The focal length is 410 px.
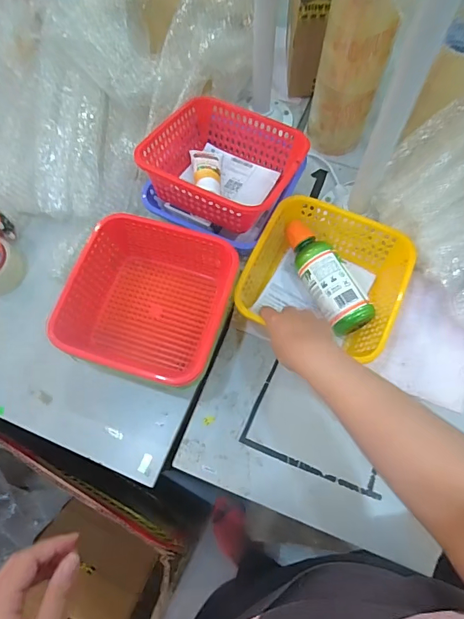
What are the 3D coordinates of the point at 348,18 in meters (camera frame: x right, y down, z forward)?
(0.163, -0.408, 0.574)

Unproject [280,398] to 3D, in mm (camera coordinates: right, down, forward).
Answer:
(73, 135, 618)

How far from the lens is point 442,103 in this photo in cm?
61.2

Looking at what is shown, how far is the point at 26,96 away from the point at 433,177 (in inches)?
25.68

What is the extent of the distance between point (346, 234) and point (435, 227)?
13.8 centimetres

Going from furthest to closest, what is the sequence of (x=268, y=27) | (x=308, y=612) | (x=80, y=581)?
(x=80, y=581)
(x=268, y=27)
(x=308, y=612)

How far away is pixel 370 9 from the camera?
0.550m

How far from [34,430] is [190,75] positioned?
626 mm

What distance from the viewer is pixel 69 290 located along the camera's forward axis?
581 mm

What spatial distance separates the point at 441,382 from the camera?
24.24 inches

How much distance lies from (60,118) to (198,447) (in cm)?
58.3

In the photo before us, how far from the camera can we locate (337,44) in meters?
0.612

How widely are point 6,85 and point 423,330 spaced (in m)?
0.782

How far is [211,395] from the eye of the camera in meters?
0.626

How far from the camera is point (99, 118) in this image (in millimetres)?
715

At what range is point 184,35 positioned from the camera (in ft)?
2.279

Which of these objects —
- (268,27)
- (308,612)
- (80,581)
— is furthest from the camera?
(80,581)

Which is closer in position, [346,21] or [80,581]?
[346,21]

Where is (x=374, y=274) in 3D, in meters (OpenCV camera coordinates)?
(0.238, -0.057, 0.681)

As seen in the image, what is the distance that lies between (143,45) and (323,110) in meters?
0.373

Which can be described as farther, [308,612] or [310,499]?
[310,499]

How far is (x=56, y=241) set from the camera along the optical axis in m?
0.718
